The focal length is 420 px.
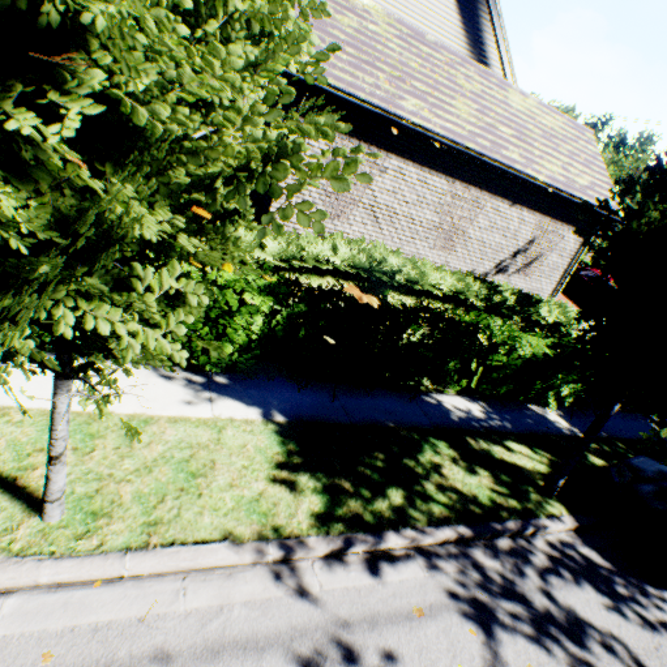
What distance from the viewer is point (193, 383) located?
20.9ft

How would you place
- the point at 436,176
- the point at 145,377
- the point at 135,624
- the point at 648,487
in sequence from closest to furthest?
1. the point at 135,624
2. the point at 145,377
3. the point at 648,487
4. the point at 436,176

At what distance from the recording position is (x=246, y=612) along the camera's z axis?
3.87 metres

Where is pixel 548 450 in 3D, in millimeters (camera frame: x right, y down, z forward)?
(4296, 2341, 8354)

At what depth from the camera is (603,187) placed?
13139mm

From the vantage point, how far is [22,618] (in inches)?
129

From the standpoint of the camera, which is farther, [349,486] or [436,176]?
[436,176]

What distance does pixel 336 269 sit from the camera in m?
10.1

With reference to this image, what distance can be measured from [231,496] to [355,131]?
26.3 ft

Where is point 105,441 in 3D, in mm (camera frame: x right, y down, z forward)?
(-2641, 1252, 4855)

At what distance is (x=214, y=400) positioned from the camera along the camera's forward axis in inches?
244

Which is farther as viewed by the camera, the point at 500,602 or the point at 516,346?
the point at 516,346

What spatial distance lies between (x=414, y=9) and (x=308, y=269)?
12.1 m

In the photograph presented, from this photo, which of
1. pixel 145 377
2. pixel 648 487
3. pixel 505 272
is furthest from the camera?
pixel 505 272

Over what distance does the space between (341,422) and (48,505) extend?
13.3ft

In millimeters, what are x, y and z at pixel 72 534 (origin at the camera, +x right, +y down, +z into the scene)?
(-2376, 1829, 3833)

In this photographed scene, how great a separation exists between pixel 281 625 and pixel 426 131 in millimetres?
9728

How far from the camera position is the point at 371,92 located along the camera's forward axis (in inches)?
354

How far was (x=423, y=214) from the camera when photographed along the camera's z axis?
35.9ft

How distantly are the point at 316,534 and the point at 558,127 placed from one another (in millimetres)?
14232

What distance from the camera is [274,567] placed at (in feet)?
14.3

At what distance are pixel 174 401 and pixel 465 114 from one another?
32.4ft

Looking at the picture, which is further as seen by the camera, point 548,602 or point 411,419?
point 411,419
